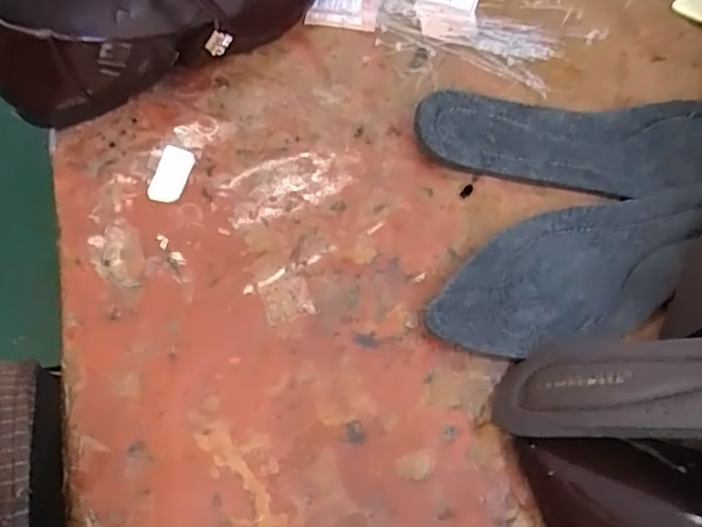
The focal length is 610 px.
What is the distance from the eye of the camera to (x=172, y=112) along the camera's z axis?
1.292ft

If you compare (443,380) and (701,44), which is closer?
(443,380)

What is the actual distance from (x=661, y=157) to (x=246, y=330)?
0.27 meters

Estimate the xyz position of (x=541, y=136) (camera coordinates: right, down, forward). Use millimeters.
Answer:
(117, -78, 390)

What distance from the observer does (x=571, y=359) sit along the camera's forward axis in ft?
1.01

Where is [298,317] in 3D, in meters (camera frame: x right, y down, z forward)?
(-0.029, 0.030, 0.330)

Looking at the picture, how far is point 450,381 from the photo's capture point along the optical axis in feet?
1.05

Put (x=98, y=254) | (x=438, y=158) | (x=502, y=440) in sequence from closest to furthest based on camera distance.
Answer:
1. (x=502, y=440)
2. (x=98, y=254)
3. (x=438, y=158)

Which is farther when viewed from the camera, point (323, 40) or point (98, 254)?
point (323, 40)

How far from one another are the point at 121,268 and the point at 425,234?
6.90 inches

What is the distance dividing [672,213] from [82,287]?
340 mm

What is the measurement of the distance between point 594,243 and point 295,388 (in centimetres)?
18.8

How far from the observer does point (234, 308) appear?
32.9cm

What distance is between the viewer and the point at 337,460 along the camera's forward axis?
29.8 cm

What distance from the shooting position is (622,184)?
15.01 inches

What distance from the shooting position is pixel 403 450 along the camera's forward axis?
301mm

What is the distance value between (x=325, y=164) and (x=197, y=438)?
0.18 metres

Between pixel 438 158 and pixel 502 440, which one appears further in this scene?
pixel 438 158

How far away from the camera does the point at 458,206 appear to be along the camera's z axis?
36.8 centimetres

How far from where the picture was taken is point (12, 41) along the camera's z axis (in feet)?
1.08

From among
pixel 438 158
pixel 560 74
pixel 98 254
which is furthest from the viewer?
pixel 560 74

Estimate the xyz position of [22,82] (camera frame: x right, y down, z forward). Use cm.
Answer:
(-19.3, -10.6, 34.8)

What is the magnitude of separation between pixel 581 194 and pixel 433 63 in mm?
133
